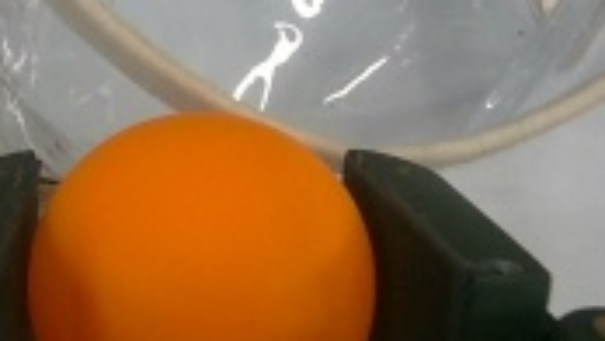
Query: i need the depth for the orange ball at pixel (196, 283)
Give it in metres. Number only.
Result: 0.085
Query: So which is further, point (8, 67) or point (342, 294)?
Result: point (8, 67)
Query: Tell me which of point (498, 12) and point (436, 241) sits nearer to the lens.
Result: point (436, 241)
Query: Tell me the distance from the viewpoint to point (488, 210). Give it in metres. Number only.
Result: 0.322
Query: Of point (88, 116) and point (481, 255), which has the smaller depth?
Result: point (481, 255)
Query: How far is it from the orange ball at pixel (196, 283) over to point (342, 294)? Give it in metres. Number only.
Result: 0.018
